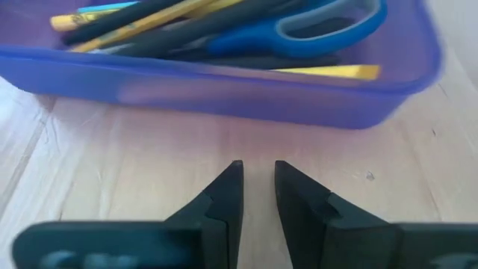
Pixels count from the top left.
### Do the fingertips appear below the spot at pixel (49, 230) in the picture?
no

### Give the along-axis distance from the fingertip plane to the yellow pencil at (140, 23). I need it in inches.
1.8in

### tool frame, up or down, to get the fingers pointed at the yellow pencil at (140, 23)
up

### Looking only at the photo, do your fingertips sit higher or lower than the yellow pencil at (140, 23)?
lower

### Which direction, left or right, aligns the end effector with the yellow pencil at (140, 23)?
left

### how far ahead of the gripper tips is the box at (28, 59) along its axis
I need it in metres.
0.006m

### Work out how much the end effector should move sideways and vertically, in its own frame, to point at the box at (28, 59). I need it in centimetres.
left: 9.5cm / up: 5.0cm

